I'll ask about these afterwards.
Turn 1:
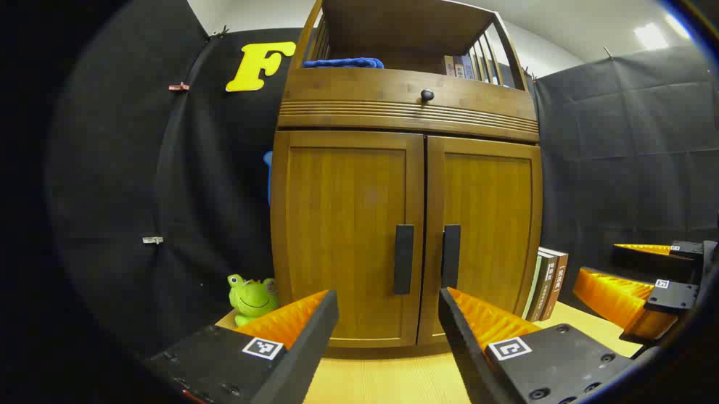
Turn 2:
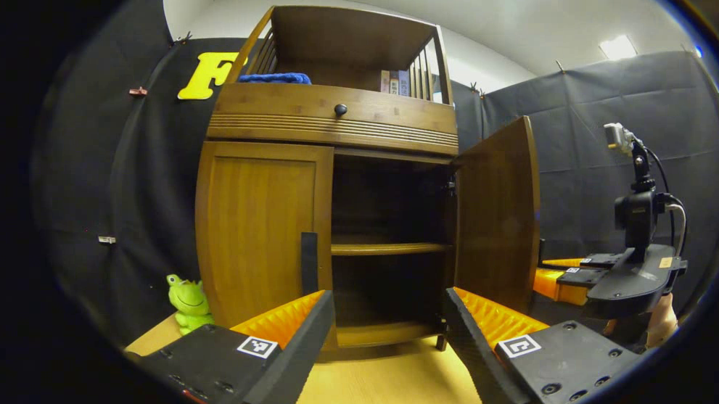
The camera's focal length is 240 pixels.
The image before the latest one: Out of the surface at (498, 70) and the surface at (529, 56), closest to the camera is the surface at (498, 70).
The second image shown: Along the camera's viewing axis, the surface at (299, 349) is 0.084 meters out.
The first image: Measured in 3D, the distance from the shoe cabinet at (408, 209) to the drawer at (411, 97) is 0.248 meters.
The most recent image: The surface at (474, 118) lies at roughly 1.145 meters from the camera.
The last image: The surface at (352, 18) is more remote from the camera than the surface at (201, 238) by 0.157 meters.
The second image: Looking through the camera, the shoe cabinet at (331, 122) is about 0.450 meters away.
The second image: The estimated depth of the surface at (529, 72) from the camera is 1.755 meters.
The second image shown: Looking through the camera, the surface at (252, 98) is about 0.421 meters away.
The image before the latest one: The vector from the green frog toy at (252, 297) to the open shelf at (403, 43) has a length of 1.103 meters.
